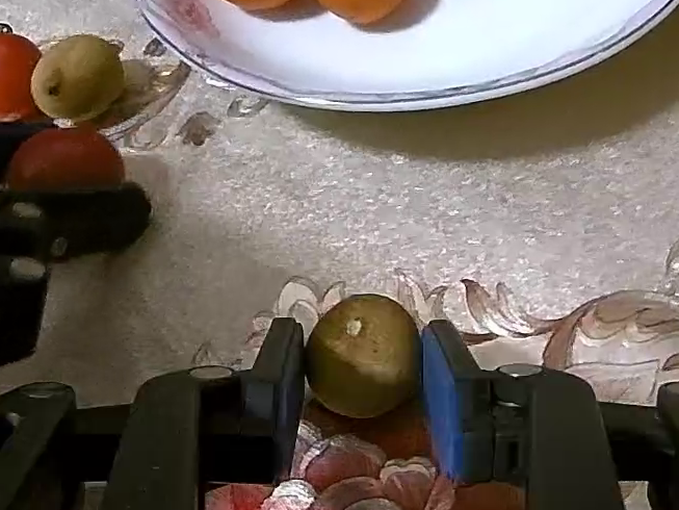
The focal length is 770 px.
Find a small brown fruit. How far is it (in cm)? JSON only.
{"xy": [361, 354], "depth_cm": 13.2}
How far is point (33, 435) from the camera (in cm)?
7.5
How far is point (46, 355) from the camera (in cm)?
19.1
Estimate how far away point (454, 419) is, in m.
0.10
